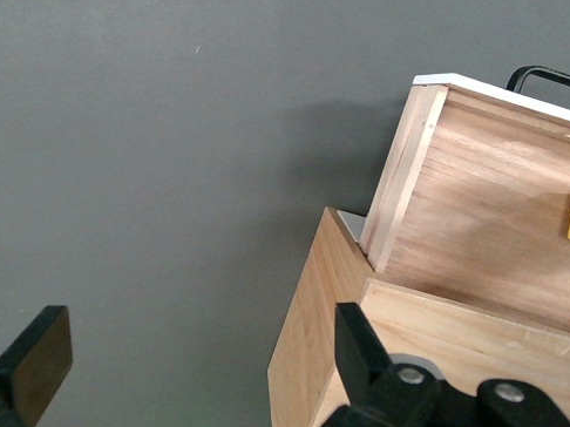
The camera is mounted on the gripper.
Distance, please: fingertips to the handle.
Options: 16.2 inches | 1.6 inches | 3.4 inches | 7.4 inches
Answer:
16.2 inches
